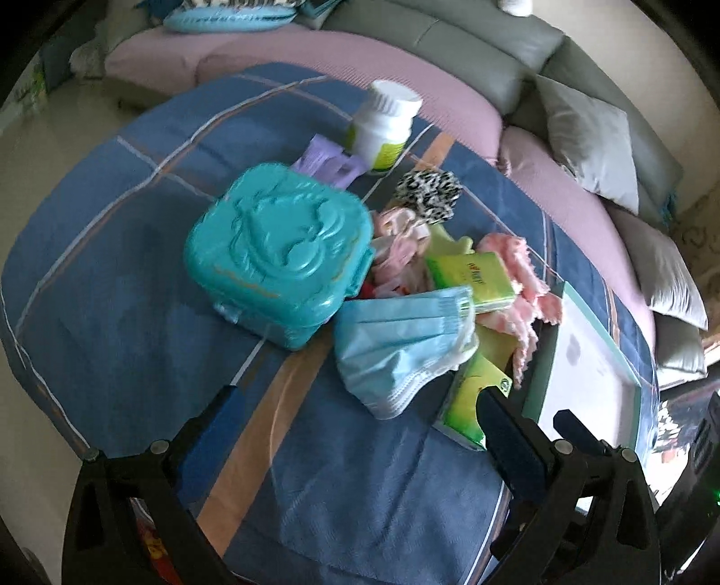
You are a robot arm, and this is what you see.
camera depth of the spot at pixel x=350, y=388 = 16.5 cm
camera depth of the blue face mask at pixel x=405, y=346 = 15.7 cm
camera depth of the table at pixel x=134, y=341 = 14.0 cm
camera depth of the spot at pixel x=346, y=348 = 15.7 cm
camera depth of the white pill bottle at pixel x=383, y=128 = 20.9 cm
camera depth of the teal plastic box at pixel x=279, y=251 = 11.1 cm
